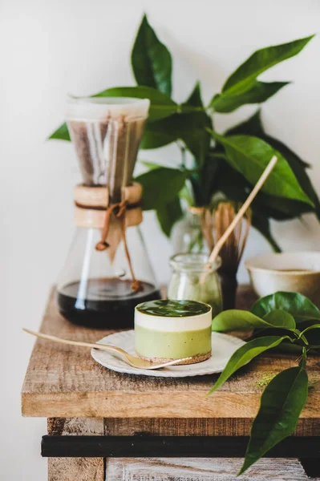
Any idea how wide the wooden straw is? The wooden straw measures 0.6cm across.
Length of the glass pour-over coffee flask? Lengthwise, the glass pour-over coffee flask comes in at around 23.1cm.
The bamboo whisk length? The overall length of the bamboo whisk works out to 11.5cm.
